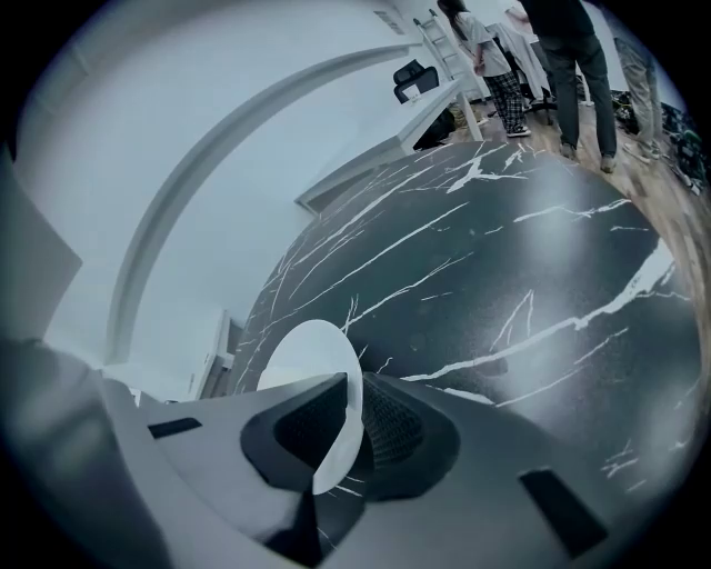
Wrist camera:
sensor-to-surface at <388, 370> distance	12.8 cm
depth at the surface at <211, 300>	93.1 cm
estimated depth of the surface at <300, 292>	30.9 cm
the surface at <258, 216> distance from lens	100.5 cm
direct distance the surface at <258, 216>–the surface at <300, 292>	102.7 cm
